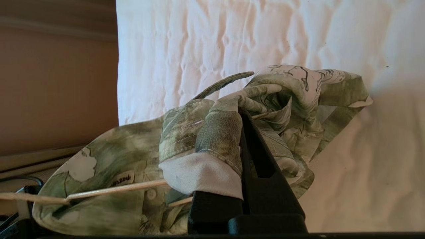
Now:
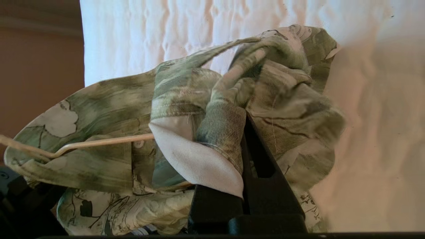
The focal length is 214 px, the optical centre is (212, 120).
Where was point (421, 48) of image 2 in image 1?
[414, 103]
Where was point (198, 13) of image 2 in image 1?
[212, 40]
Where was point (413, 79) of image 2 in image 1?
[405, 132]
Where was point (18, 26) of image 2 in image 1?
[70, 32]
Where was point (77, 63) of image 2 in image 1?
[115, 64]
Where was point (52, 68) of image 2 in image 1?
[94, 69]
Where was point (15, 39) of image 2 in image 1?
[67, 44]
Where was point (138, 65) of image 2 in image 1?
[160, 80]
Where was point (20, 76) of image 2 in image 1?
[68, 75]
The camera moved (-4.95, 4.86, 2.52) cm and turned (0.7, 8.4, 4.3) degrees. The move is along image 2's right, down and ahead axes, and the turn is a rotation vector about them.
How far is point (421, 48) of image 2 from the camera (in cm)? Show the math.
In image 1: (414, 103)
Lens distortion: small
Corrected for the turn = (414, 103) rotated by (-0.7, -8.4, -4.3) degrees = (360, 95)
Disparity in x = 360 - 421 = -61 px
Pixels from centre = 360 - 212 = 148 px
Depth = (focal length · move right - pixels from centre · move ahead) / disparity = (214 · (-4.95) - 148 · 2.52) / (-61) = (-1059.3 - 372.96) / (-61) = -1432.26 / (-61) = 23.5 cm
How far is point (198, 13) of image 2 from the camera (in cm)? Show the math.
In image 1: (212, 40)
Lens distortion: small
Corrected for the turn = (212, 40) rotated by (-0.7, -8.4, -4.3) degrees = (175, 43)
Disparity in y = 43 - 13 = 30 px
Pixels from centre = 43 - 120 = -77 px
Depth = (focal length · move down - pixels from centre · move ahead) / disparity = (214 · 4.86 - (-77) · 2.52) / 30 = (1040.04 - (-194.04)) / 30 = 1234.08 / 30 = 41.1 cm
